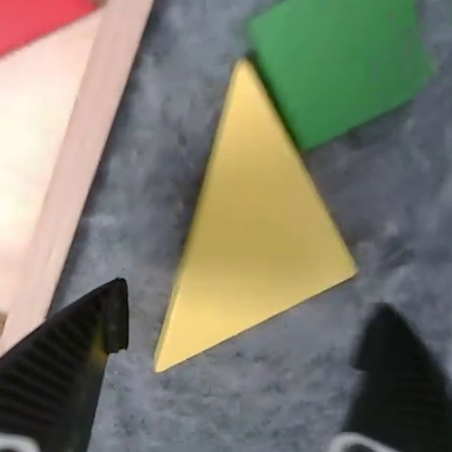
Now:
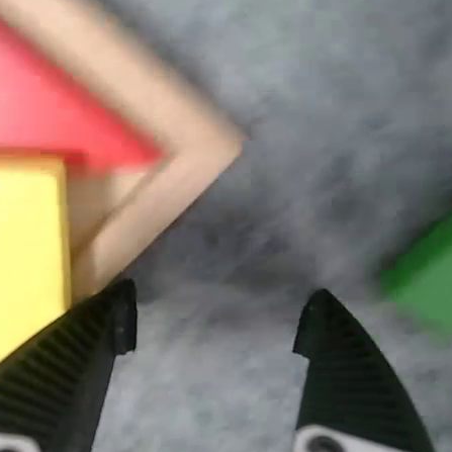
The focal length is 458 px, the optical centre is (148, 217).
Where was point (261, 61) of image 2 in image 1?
out of view
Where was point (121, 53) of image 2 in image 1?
out of view
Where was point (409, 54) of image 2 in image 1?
out of view
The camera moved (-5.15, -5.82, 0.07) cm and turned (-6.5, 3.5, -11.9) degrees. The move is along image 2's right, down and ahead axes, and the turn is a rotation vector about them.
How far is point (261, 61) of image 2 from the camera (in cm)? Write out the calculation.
In image 1: out of view, so can't triangulate
Depth ≈ 10.3 cm
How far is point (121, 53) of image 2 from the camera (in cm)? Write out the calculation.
In image 1: out of view, so can't triangulate
Depth ≈ 9.7 cm
